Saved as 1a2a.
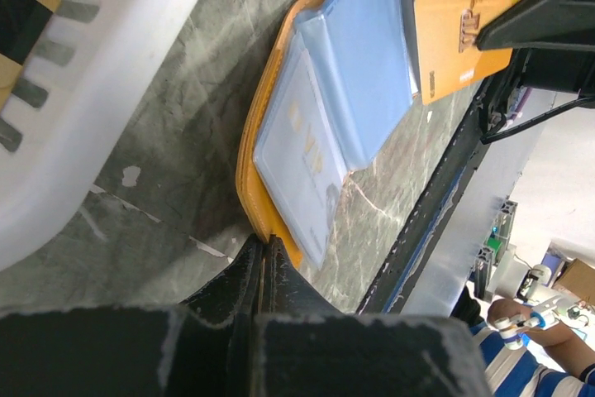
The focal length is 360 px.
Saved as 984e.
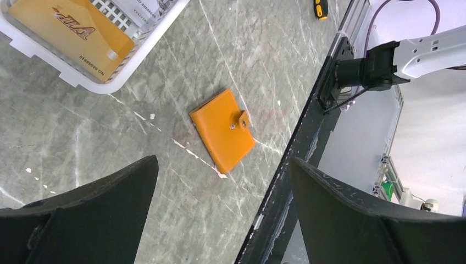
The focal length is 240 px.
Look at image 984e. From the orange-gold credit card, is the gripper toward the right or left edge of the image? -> right
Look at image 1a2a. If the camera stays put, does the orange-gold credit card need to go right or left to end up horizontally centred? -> left
